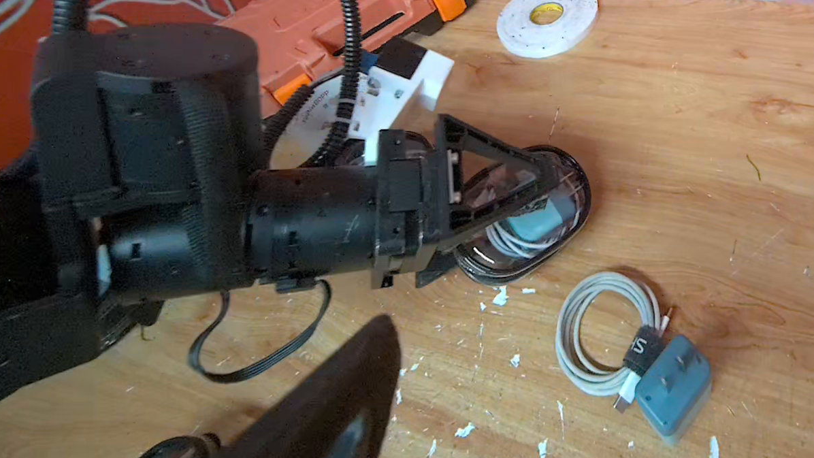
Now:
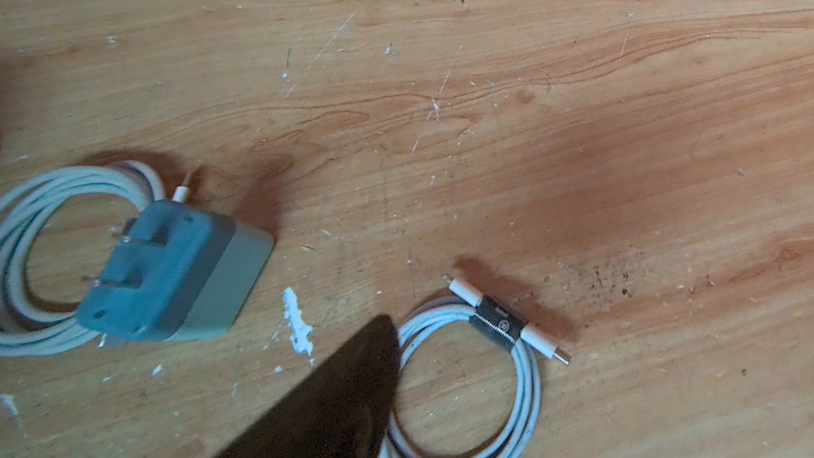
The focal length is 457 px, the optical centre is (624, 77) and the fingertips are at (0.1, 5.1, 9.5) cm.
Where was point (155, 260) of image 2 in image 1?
[679, 379]
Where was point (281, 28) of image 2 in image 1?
[732, 221]
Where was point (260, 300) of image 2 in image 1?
[695, 433]
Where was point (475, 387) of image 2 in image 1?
out of view
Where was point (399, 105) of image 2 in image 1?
[809, 324]
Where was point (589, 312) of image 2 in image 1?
out of view
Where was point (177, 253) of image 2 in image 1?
[690, 381]
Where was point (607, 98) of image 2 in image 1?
out of view
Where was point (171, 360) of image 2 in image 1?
[638, 442]
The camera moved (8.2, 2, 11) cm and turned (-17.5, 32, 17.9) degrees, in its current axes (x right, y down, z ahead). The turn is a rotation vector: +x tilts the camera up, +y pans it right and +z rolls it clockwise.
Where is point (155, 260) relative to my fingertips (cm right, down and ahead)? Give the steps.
Match in image 1: (679, 379)
Lens distortion: small
With the camera's turn undone = (679, 379) rotated by (17.5, -32, -17.9) degrees = (489, 226)
Parallax in x = 489 - 155 = 334 px
Pixels from centre = 489 - 624 = -135 px
Depth = (focal length · move right - pixels from centre · move ahead) / parallax = (457 · 8.2 - (-135) · 11) / 334 = (3747.4 - (-1485)) / 334 = 5232.4 / 334 = 15.7 cm
Right of the camera ≈ -16.1 cm
Down from the camera ≈ 5.9 cm
Offset = (right, down, depth) - fingertips = (-16.1, 5.9, 15.7) - (0.1, 5.1, 9.5) = (-16.2, 0.8, 6.2) cm
Between the fingers? no
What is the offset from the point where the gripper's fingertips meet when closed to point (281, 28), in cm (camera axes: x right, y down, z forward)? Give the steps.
Match in image 1: (732, 221)
Lens distortion: small
With the camera's turn undone = (732, 221) rotated by (17.5, -32, -17.9) degrees = (489, 78)
Parallax in x = 489 - 281 = 208 px
Pixels from centre = 489 - 624 = -135 px
Depth = (focal length · move right - pixels from centre · move ahead) / parallax = (457 · 8.2 - (-135) · 11) / 208 = (3747.4 - (-1485)) / 208 = 5232.4 / 208 = 25.2 cm
Right of the camera ≈ -19.0 cm
Down from the camera ≈ -2.5 cm
Offset = (right, down, depth) - fingertips = (-19.0, -2.5, 25.2) - (0.1, 5.1, 9.5) = (-19.1, -7.6, 15.7) cm
Between the fingers? no
